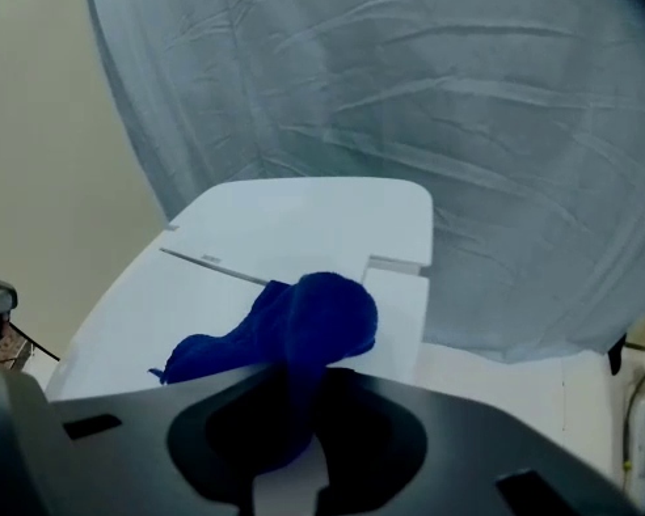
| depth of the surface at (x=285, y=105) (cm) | 31.9 |
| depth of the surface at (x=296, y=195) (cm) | 25.5 |
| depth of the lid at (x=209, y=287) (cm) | 17.9 |
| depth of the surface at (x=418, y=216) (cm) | 18.7 |
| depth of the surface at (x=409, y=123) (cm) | 27.2 |
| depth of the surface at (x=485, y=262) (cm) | 34.5 |
